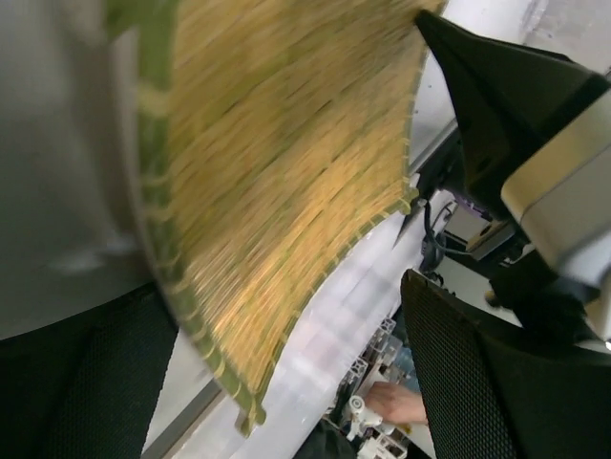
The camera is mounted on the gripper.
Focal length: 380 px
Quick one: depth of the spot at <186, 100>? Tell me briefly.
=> 10.4 cm, roughly.
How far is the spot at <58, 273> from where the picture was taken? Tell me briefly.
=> About 10.0 cm.
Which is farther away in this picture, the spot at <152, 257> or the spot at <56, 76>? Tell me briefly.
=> I'd go with the spot at <152, 257>.
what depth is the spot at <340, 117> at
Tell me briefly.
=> Around 18.4 cm.
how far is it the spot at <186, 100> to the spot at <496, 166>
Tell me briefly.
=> Just about 10.3 cm.
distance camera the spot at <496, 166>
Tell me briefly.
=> Roughly 12.9 cm.
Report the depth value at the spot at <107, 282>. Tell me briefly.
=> Maybe 11.6 cm.
